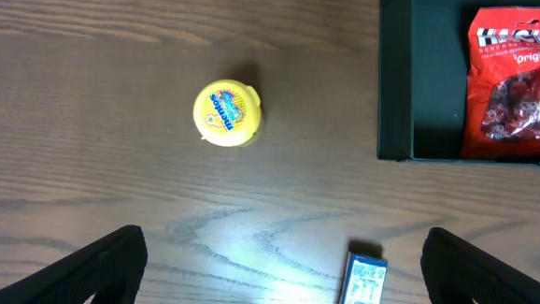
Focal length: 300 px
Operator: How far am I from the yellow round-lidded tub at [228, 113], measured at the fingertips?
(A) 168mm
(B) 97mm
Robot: A
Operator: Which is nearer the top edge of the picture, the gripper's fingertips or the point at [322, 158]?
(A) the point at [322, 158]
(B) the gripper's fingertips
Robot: A
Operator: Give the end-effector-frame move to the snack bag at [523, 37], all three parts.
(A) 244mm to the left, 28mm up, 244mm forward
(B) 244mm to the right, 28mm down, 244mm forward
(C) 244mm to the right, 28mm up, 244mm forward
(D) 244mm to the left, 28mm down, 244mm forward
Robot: C
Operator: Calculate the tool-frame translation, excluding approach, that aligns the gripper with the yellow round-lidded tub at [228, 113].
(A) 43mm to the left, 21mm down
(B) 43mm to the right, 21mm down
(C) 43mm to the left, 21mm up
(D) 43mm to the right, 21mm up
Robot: A
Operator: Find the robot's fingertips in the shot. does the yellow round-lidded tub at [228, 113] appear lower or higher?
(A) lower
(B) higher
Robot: B
